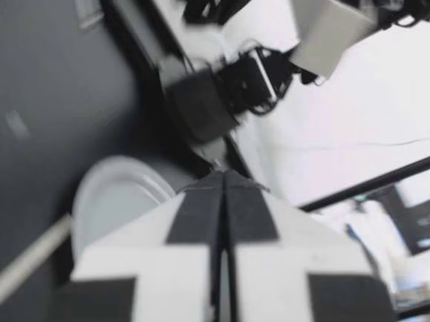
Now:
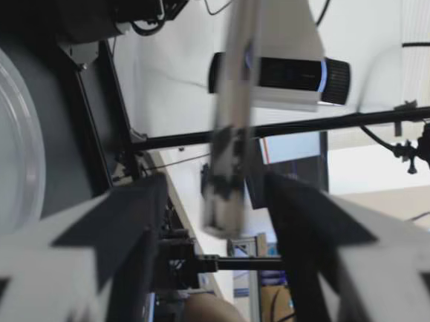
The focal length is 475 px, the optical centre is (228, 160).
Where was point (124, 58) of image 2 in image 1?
[247, 145]
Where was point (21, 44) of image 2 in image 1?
[163, 159]
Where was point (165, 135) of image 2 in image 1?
[303, 204]
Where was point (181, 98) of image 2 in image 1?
[308, 165]
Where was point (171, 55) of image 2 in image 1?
[288, 129]
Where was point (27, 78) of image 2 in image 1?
[174, 185]
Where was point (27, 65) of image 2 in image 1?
[171, 175]
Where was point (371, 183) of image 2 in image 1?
out of view
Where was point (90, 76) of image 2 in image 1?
[223, 169]
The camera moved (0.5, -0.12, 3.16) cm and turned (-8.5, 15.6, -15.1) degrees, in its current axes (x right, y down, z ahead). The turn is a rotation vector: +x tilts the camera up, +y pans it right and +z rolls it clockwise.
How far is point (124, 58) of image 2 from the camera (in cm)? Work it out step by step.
In image 1: (247, 145)
Lens distortion: small
Without the rotation = (247, 145) rotated by (8.5, -15.6, 15.1) degrees = (129, 61)
Shift in x = 129 - 124 = 5 px, too small to triangulate
Estimated depth ~ 100.0 cm
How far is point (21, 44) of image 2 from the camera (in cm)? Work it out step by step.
In image 1: (163, 159)
Lens distortion: small
Without the rotation = (163, 159) rotated by (8.5, -15.6, 15.1) degrees = (35, 49)
Shift in x = 35 - 21 = 14 px
Pixels from centre = 35 - 228 = -193 px
Depth = (focal length * move right - pixels from centre * move ahead) / shift = (475 * 0.5 - (-193) * 3.16) / 14 = (237.5 - (-609.88)) / 14 = 847.38 / 14 = 60.5 cm
